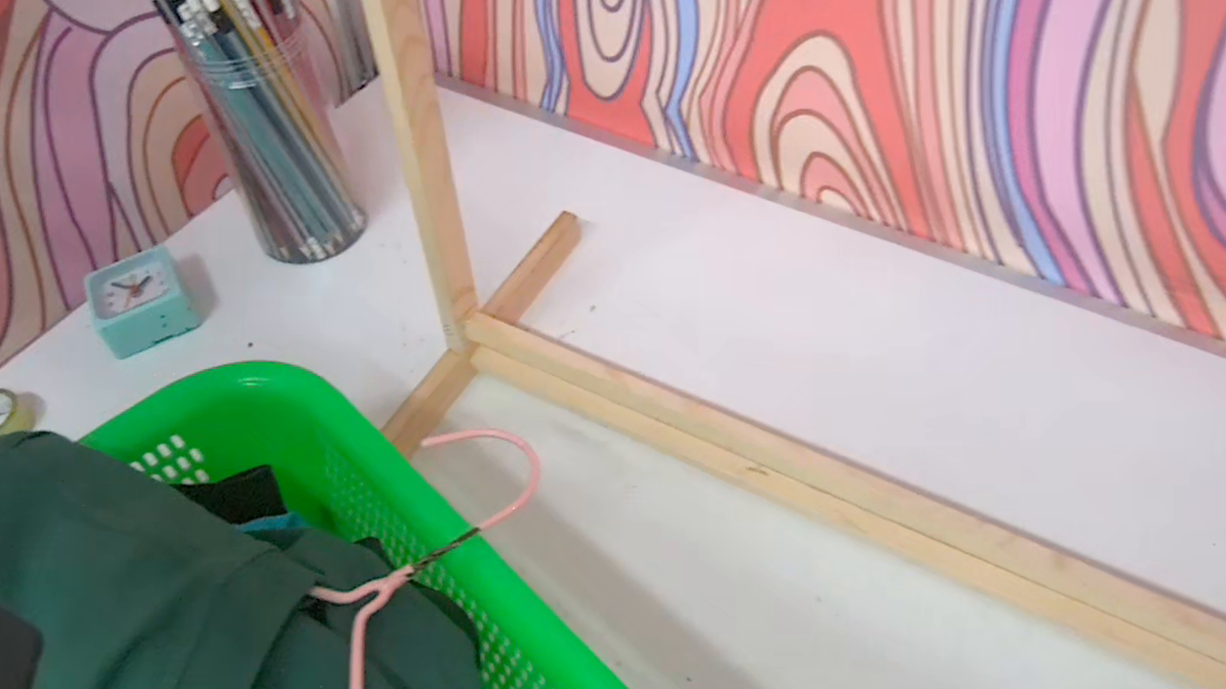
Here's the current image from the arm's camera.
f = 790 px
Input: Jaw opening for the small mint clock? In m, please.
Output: Somewhere near 0.063 m.
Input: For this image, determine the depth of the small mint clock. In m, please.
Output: The depth is 0.536 m.
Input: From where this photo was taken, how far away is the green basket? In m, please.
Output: It's 0.413 m away.
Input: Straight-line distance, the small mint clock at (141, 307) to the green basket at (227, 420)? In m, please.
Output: They're about 0.183 m apart.
